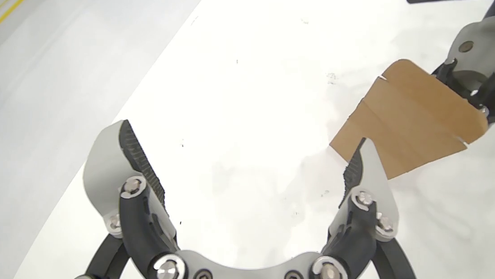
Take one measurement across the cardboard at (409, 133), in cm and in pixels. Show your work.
True span ≈ 8.3 cm
Opposite edges: (363, 99), (443, 157)
Apparent span = √((443 - 363)² + (157 - 99)²) = 99 px
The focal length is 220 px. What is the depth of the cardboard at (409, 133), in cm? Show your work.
Depth = focal length · true span / apparent span = 220 · 8.3 / 99 = 18.4 cm
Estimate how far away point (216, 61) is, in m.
0.389
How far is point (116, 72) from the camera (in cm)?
131.5
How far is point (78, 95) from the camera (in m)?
1.264
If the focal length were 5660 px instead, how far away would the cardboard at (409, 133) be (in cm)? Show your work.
Depth = focal length · true span / apparent span = 5660 · 8.3 / 99 = 474.5 cm
